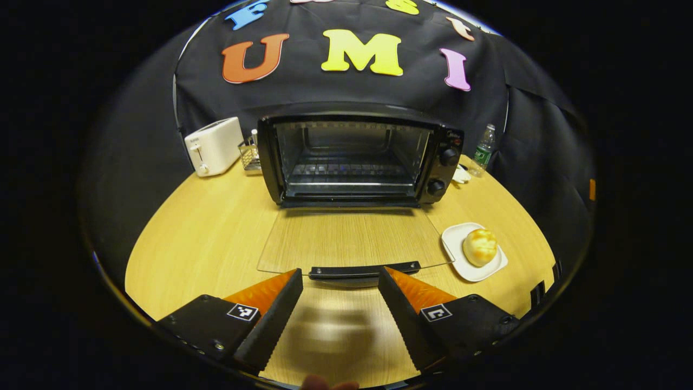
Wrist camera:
Please report the distance between the lens and the wooden table near (x=200, y=238).
Answer: Around 8.9 inches
From this vantage point, how far off is the oven door near (x=351, y=241)?
Answer: Around 9.9 inches
Give me the depth of the bun near (x=480, y=246).
Answer: Around 7.4 inches
How far is pixel (x=349, y=188) from me, looking through this camera?
Answer: Around 11.5 inches
Next: pixel (x=222, y=274) or pixel (x=435, y=222), which is closer to the camera?
Answer: Pixel (x=222, y=274)
distance camera pixel (x=439, y=281)
Answer: Around 7.5 inches
Which sits in front relative to the camera, pixel (x=348, y=319) or pixel (x=393, y=124)?
Answer: Pixel (x=348, y=319)
is the camera less than 21 inches away from pixel (x=322, y=250)
Answer: Yes
